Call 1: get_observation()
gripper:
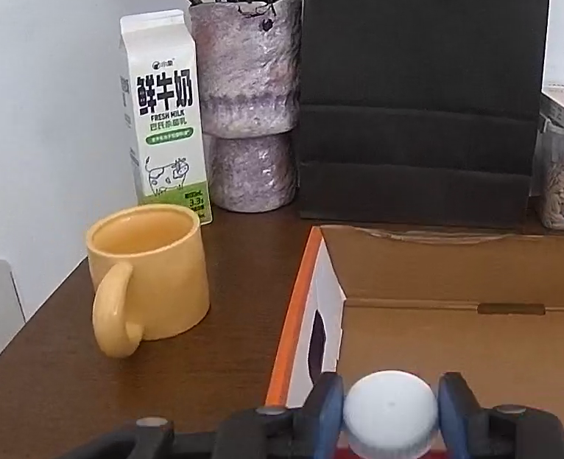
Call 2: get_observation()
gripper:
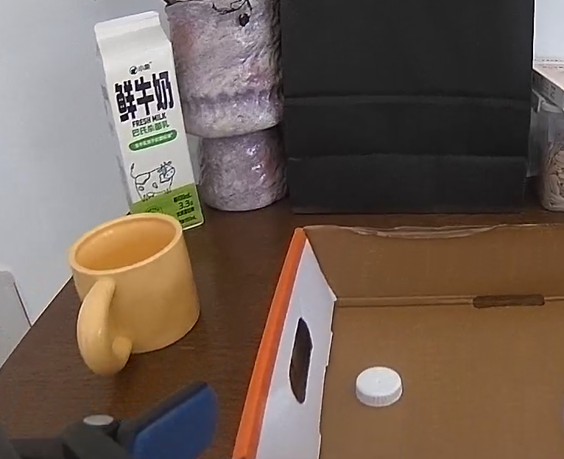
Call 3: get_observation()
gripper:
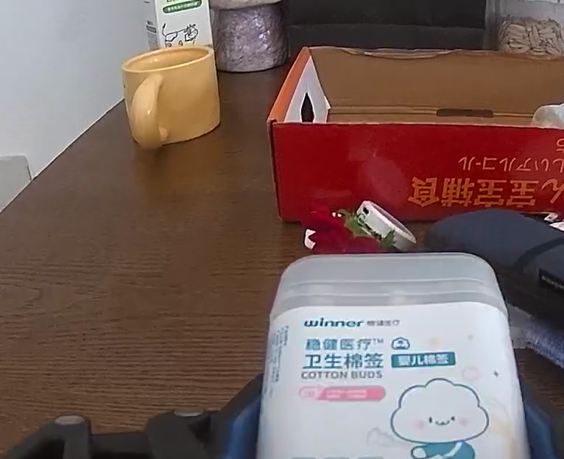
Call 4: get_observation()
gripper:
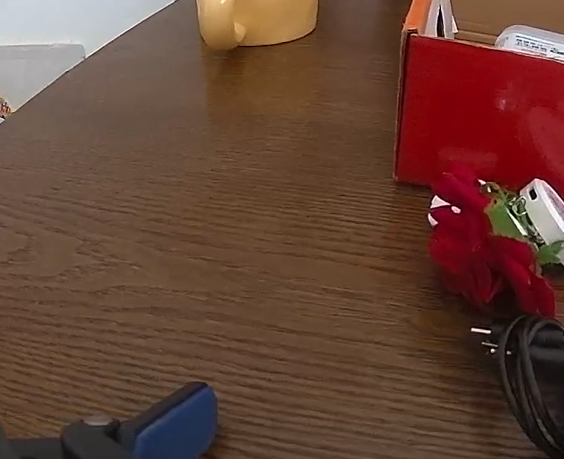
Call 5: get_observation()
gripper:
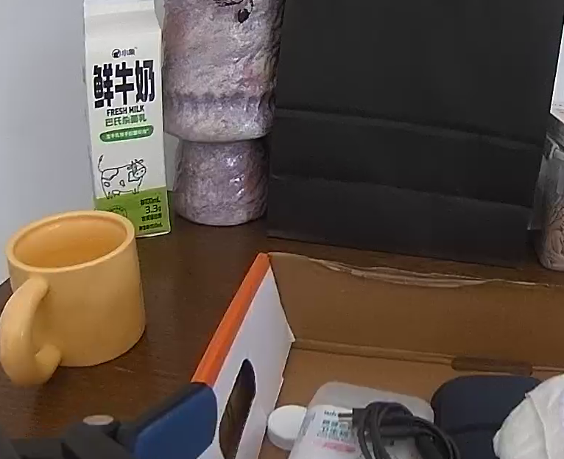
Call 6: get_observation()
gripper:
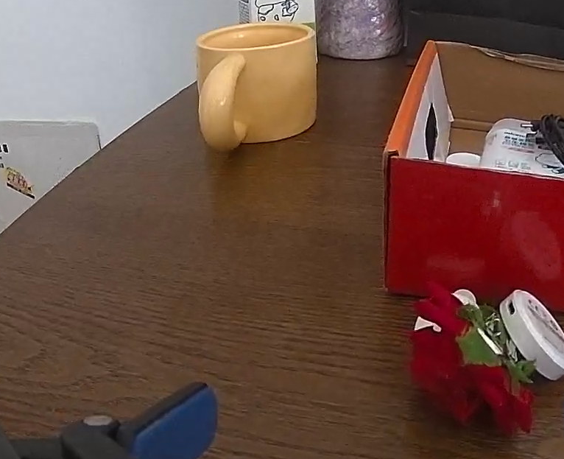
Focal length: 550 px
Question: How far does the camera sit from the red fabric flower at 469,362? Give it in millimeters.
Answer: 163 mm.

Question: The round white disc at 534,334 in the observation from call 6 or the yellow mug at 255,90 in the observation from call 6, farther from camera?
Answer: The yellow mug.

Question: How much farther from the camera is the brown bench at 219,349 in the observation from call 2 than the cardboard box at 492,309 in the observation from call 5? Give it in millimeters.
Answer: 72 mm.

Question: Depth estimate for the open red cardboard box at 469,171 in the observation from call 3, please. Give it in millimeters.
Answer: 332 mm.

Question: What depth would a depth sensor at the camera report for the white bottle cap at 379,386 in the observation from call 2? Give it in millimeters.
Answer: 338 mm.

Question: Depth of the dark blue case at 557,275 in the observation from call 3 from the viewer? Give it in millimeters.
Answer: 217 mm.

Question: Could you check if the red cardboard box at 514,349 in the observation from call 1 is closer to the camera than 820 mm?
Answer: Yes.

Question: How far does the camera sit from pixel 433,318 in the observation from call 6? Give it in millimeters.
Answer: 187 mm.

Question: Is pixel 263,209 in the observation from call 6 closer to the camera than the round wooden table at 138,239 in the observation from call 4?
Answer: No.

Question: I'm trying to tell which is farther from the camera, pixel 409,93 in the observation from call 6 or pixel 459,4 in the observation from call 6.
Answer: Pixel 459,4 in the observation from call 6.

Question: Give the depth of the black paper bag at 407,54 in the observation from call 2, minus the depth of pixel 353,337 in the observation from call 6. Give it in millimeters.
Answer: 279 mm.

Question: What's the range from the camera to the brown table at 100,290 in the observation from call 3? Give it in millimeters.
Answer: 335 mm.

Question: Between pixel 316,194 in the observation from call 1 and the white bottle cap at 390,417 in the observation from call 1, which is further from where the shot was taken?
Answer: Pixel 316,194 in the observation from call 1.

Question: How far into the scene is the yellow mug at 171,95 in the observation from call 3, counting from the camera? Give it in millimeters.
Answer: 504 mm.

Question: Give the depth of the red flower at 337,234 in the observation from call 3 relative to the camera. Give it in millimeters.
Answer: 288 mm.

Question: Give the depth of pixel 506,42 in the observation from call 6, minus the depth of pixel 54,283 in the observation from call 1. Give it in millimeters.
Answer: -363 mm.

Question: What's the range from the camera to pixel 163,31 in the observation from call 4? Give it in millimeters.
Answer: 442 mm.

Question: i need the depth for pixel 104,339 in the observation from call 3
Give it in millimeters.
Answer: 295 mm.

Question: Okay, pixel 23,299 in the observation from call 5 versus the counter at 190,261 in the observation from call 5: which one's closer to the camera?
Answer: Pixel 23,299 in the observation from call 5.

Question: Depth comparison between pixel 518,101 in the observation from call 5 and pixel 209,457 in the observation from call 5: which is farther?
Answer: Pixel 518,101 in the observation from call 5.

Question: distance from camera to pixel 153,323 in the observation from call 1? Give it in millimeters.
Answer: 415 mm.

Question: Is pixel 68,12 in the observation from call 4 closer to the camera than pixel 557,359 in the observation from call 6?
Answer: No.

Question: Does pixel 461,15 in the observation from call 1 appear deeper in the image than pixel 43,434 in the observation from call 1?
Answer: Yes.

